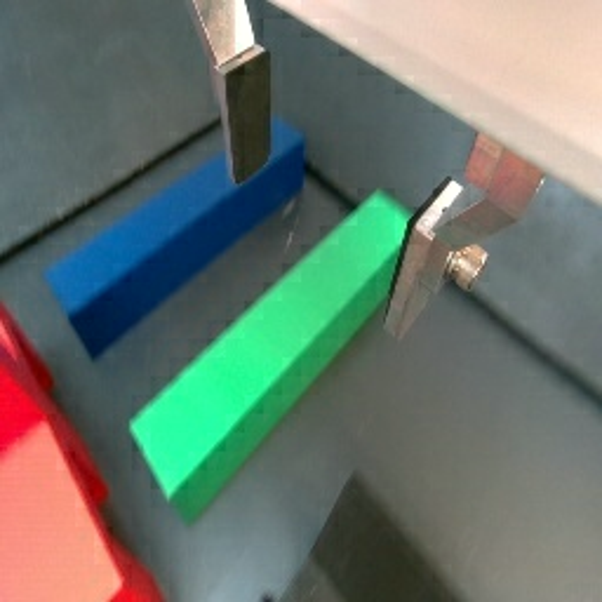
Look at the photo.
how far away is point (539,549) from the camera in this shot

18.8 centimetres

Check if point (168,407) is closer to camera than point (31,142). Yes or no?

yes

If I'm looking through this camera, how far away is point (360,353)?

24.5 centimetres

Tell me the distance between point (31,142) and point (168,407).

22.0 centimetres

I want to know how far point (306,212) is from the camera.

31.4 centimetres

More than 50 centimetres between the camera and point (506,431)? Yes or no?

no

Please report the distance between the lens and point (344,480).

20.5 centimetres

